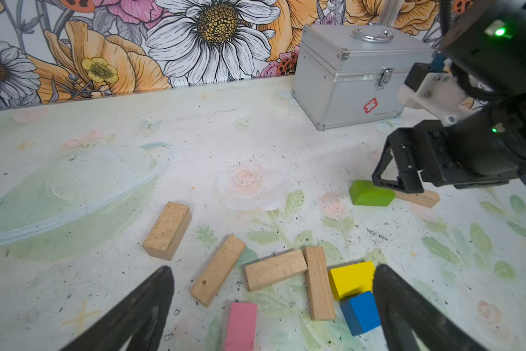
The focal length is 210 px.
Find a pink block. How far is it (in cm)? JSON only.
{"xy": [241, 327], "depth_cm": 21.1}
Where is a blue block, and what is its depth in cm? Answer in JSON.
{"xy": [361, 311], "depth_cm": 21.9}
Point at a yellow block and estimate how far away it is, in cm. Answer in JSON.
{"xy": [350, 278], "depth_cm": 25.4}
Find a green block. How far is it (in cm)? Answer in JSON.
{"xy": [369, 194], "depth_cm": 32.7}
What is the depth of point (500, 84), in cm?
14.4
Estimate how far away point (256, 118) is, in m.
0.48
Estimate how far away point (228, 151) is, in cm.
39.7
